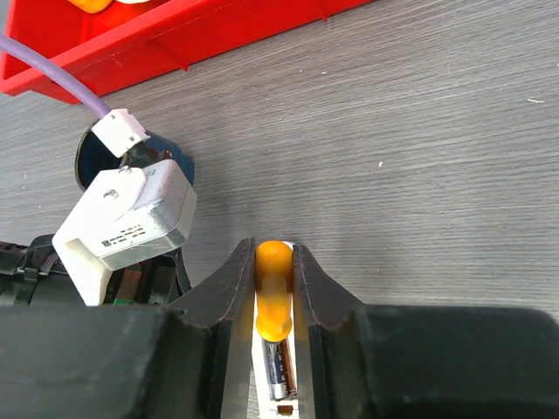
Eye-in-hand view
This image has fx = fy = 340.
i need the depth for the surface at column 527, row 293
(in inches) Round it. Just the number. 7
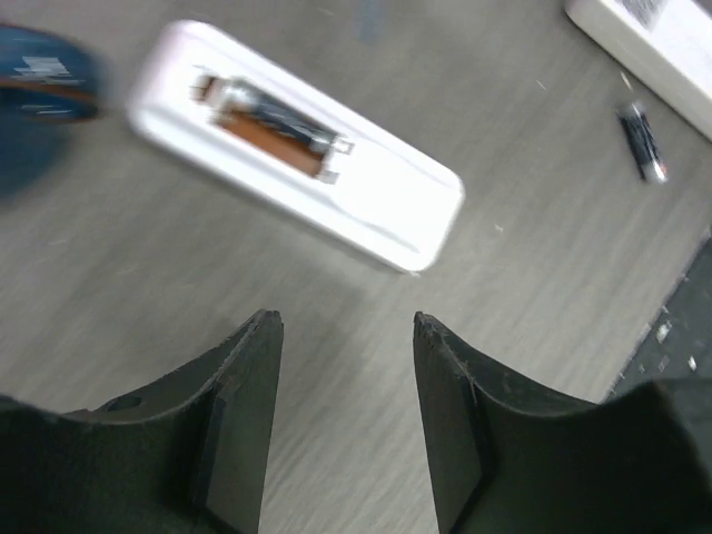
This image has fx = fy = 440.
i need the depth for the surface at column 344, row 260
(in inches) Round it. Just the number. 8
